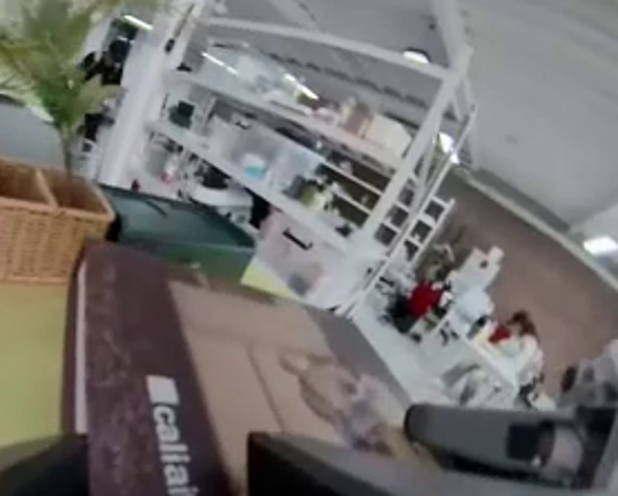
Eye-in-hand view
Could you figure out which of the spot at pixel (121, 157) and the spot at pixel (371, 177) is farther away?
The spot at pixel (371, 177)
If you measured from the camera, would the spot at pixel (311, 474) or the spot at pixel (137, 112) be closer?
The spot at pixel (311, 474)
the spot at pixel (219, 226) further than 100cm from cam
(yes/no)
No
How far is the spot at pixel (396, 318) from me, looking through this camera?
492cm
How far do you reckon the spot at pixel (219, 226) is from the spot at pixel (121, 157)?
238cm
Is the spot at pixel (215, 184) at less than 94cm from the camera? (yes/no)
No
